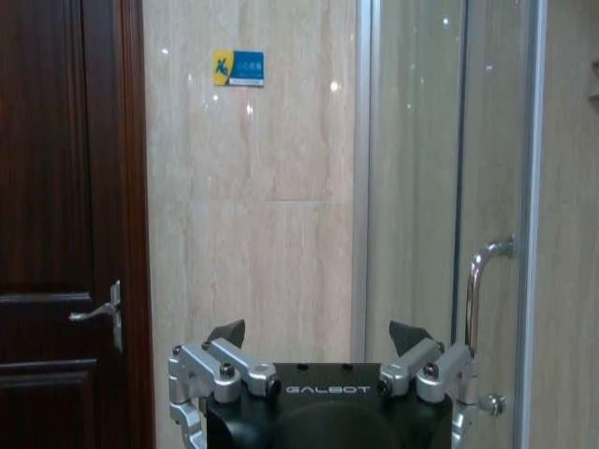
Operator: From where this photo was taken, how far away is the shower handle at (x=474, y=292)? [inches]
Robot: 14.0 inches
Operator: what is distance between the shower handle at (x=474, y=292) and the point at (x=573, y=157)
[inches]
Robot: 30.6 inches
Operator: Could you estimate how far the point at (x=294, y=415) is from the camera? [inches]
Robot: 4.4 inches
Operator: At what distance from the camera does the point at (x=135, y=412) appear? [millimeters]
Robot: 726 millimeters
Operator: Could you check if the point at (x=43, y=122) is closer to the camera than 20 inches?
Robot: no
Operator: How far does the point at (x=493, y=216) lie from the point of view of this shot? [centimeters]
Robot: 36.2 centimeters
